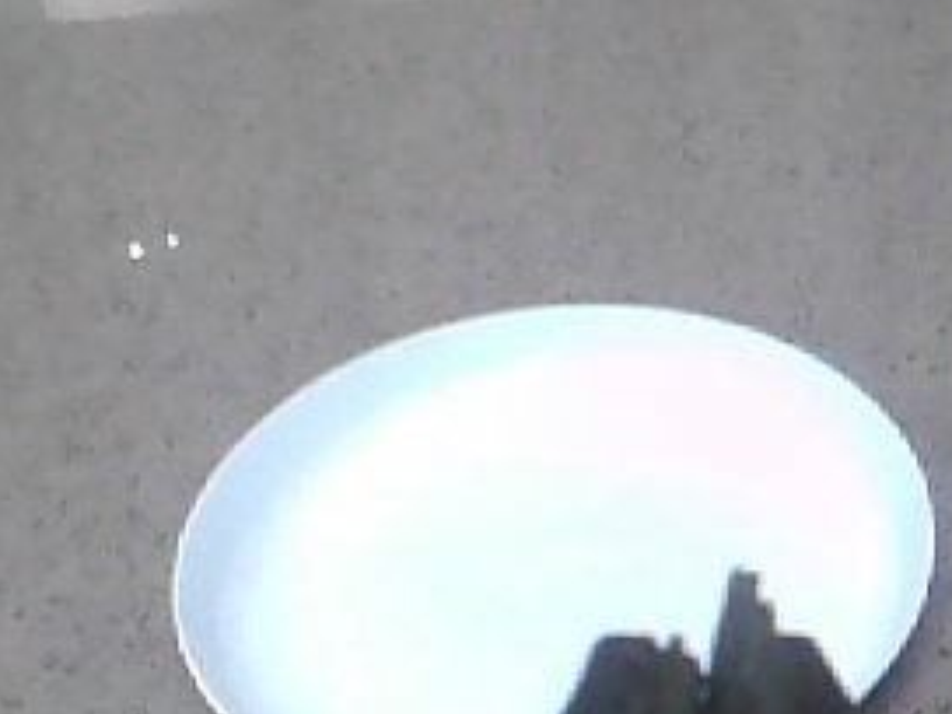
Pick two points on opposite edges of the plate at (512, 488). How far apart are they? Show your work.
Actual size ≈ 18.2 cm
Opposite edges: (193, 674), (892, 422)
Size in the image = √((892 - 193)² + (674 - 422)²) = 743 px
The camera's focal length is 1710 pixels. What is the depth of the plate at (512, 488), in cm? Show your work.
Distance = focal length · actual size / size in the image = 1710 · 18.2 / 743 = 41.9 cm
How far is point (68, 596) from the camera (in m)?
0.435
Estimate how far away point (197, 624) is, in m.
0.401
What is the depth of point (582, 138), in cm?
61.2
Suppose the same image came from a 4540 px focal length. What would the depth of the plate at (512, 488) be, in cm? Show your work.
Distance = focal length · actual size / size in the image = 4540 · 18.2 / 743 = 111.2 cm
